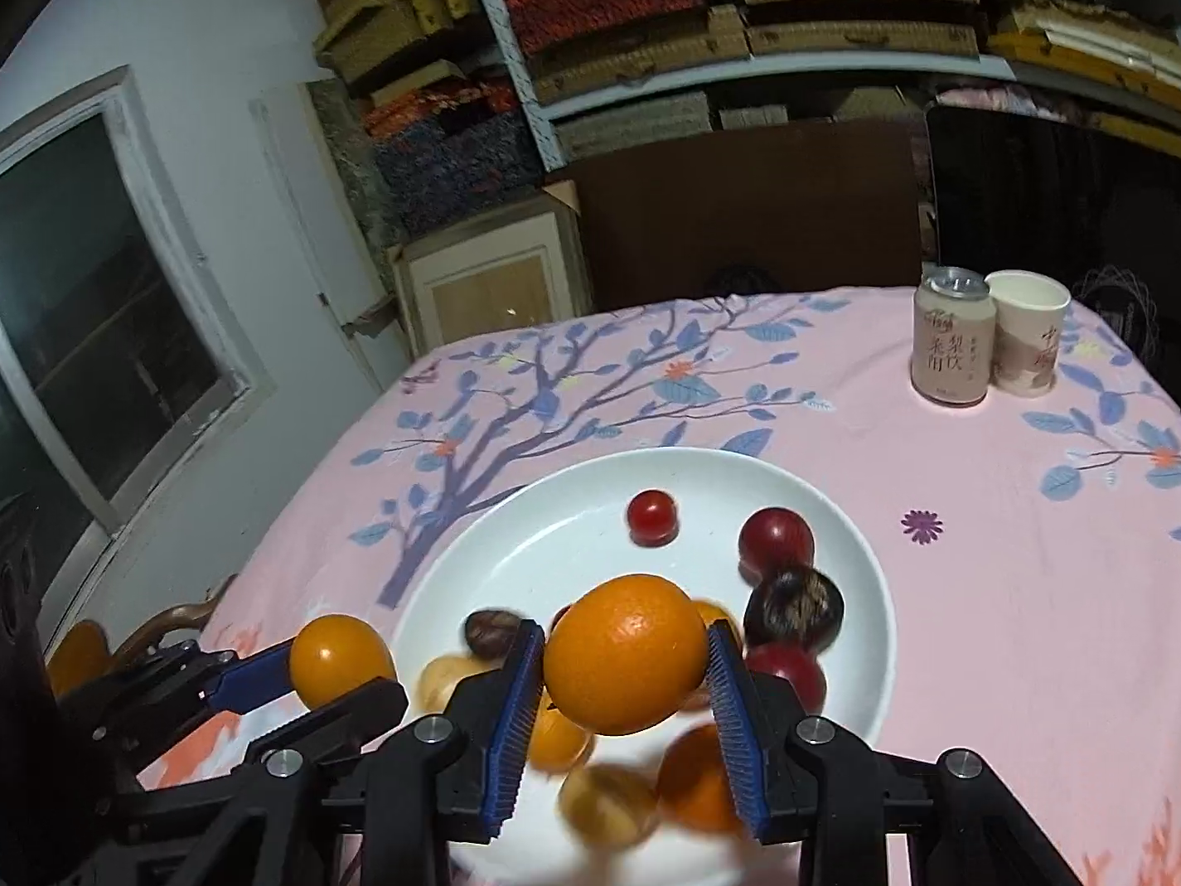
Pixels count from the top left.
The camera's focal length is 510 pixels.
If the arm carries something sideways from the paper cup @ [1028, 343] to the orange @ [626, 651], which direction does it move across the picture, left or right?

left

Which direction, left or right in the image, do you nudge the drink can @ [951, 347] to move it nearer the orange @ [626, 651]?

left

If each object's y is its pixel distance from the top edge of the image, which is farther from zero, the drink can @ [951, 347] or the orange @ [626, 651]?

the orange

Which side edge of the frame is the drink can @ [951, 347] farthest from: left or right?

left

Adding atmospheric haze in post, where far objects fade toward gray, which of the orange @ [626, 651] or the paper cup @ [1028, 343] would keep more of its original color?

the orange

If y grows downward from the top of the photo, does the paper cup @ [1028, 343] have a bigger y than the orange @ [626, 651]?

no

